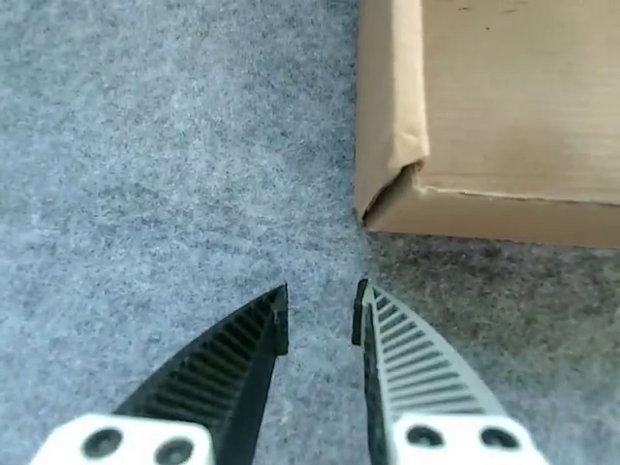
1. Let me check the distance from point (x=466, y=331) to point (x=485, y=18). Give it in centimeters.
~10.7 centimeters
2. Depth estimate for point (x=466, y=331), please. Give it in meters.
0.139 meters from the camera.
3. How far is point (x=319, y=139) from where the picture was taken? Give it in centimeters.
14.8 centimeters from the camera.
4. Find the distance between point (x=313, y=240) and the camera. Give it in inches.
Somewhere near 5.6 inches.
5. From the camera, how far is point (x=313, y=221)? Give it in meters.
0.144 meters, roughly.
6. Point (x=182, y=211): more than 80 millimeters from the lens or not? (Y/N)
Y
